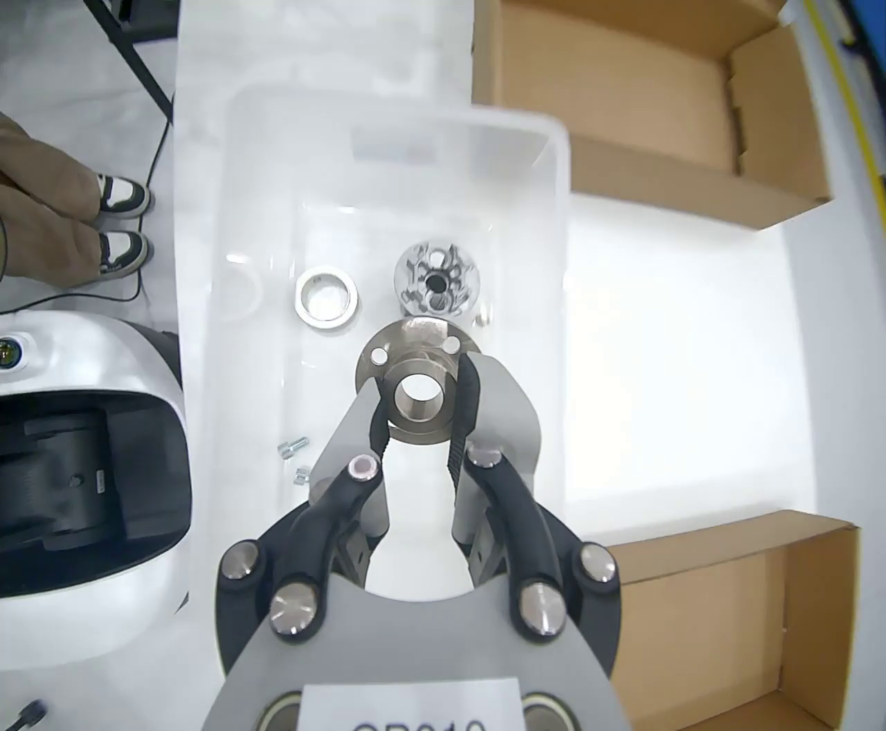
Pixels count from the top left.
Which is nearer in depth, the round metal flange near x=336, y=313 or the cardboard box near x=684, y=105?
The round metal flange.
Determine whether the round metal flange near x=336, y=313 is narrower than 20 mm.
Nope.
